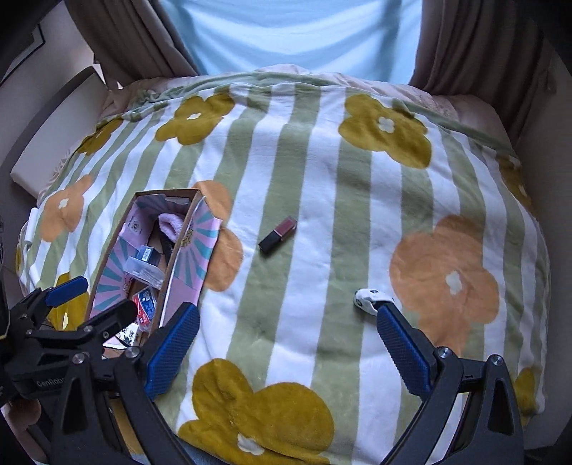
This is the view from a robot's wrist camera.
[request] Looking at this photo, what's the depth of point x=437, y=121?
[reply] 44.4 cm.
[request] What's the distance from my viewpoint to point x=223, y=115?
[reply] 51.3 cm.
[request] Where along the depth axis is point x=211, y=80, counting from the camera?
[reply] 57.5 cm.
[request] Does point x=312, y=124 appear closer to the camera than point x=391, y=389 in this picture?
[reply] No.
